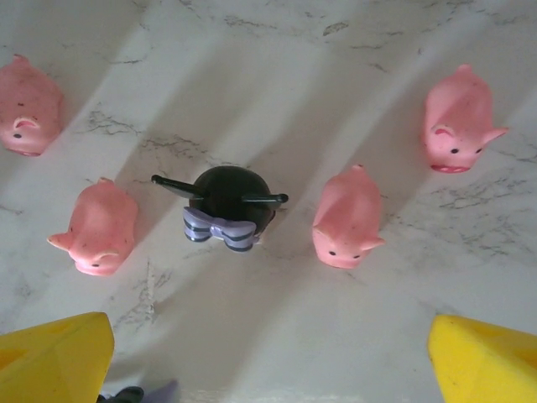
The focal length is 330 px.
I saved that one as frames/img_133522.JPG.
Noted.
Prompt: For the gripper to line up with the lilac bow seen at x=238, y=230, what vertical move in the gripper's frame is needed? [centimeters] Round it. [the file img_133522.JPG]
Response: up: 1 cm

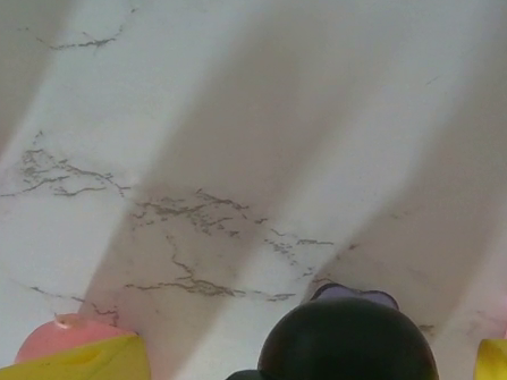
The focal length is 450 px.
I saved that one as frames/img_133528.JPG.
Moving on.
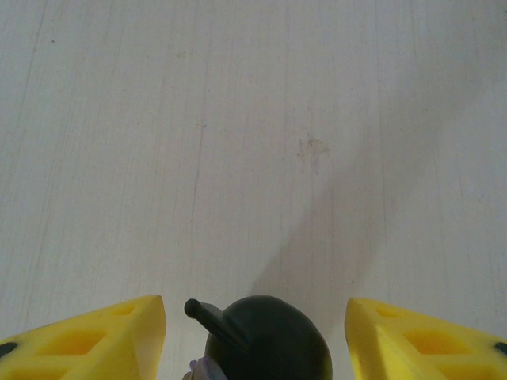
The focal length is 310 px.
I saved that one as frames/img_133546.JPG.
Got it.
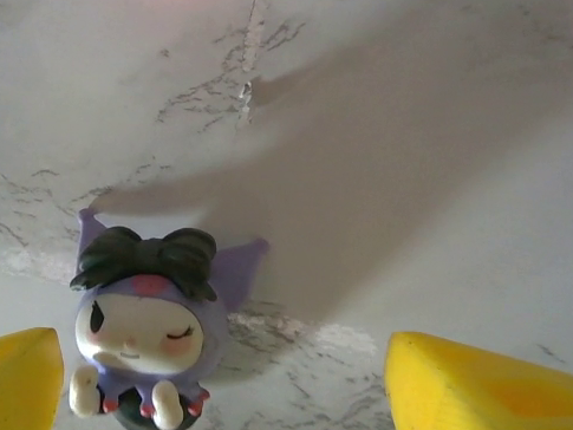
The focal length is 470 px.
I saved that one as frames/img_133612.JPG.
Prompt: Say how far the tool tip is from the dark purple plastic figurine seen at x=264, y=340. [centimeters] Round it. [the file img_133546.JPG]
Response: 2 cm

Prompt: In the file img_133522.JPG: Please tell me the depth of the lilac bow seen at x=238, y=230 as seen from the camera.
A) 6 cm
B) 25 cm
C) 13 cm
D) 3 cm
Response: C) 13 cm

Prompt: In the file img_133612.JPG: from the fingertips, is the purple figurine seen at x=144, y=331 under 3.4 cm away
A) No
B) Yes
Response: B) Yes

